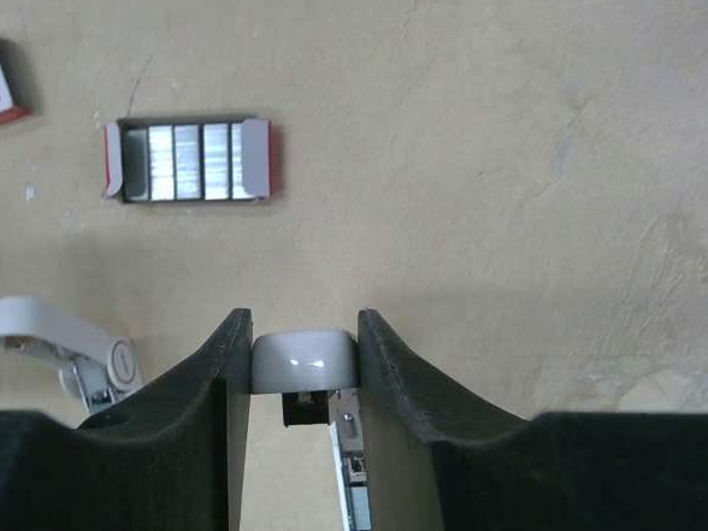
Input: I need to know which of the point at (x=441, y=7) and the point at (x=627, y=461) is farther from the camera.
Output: point at (x=441, y=7)
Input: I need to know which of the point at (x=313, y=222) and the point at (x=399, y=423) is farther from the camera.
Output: point at (x=313, y=222)
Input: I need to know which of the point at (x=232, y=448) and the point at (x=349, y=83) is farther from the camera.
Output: point at (x=349, y=83)
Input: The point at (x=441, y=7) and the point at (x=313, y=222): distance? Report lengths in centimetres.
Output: 11.3
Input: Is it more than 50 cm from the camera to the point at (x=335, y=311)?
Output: no
